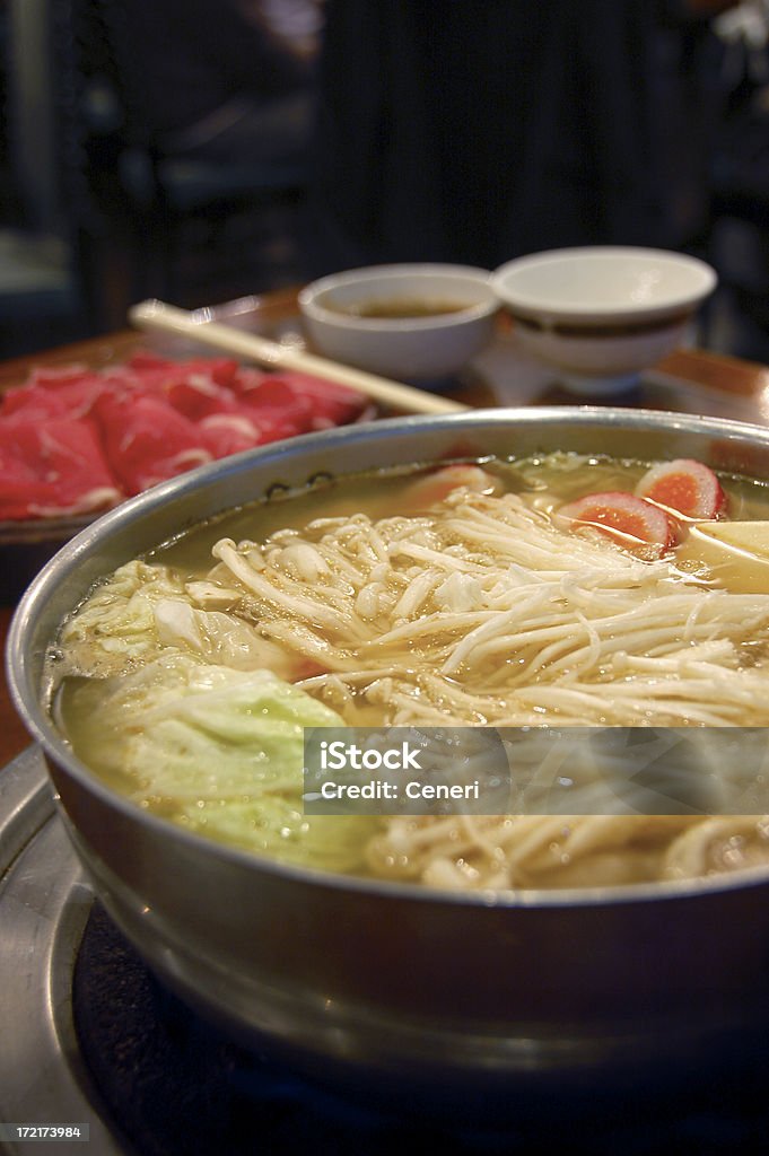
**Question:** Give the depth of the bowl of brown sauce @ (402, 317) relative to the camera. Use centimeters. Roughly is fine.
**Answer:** About 86 centimeters.

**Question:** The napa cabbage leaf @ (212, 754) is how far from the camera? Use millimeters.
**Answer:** Roughly 470 millimeters.

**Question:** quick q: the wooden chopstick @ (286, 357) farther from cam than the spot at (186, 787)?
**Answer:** yes

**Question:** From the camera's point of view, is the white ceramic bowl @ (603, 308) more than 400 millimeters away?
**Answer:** yes

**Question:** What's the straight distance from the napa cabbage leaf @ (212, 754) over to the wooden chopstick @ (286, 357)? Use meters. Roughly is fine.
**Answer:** approx 0.35 meters

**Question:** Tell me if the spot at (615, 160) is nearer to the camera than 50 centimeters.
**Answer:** no

